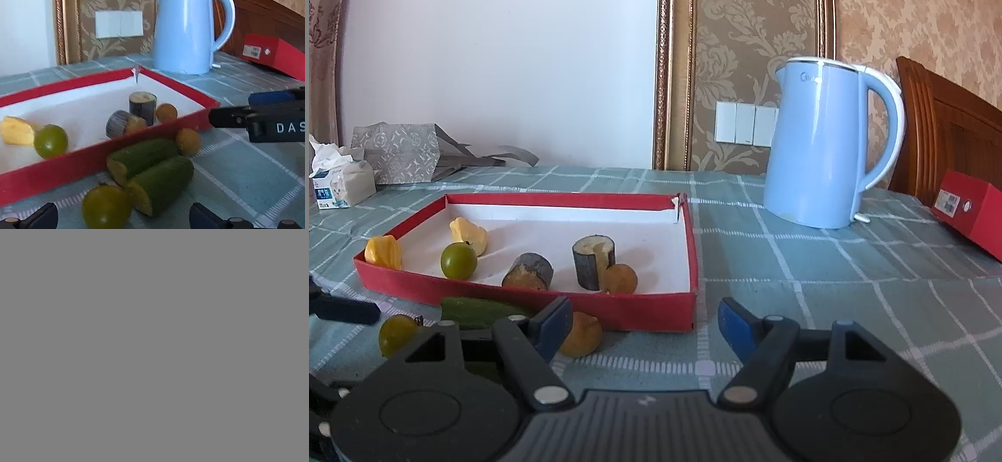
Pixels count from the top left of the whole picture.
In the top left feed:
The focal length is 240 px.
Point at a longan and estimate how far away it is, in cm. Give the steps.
Pixel: (187, 141)
Edge pixels: (183, 128), (194, 154)
Size in pixels = √((194 − 183)² + (154 − 128)²) = 28 px
Real size ≈ 2.9 cm
Depth = focal length × real size ÷ size in pixels = 240 × 2.9 ÷ 28 = 24.9 cm
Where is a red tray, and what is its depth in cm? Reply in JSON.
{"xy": [24, 182], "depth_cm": 18.0}
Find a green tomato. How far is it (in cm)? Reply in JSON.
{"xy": [50, 141], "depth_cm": 22.0}
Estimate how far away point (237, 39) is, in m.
0.92
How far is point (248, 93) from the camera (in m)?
0.43
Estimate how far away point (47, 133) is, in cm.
22.1
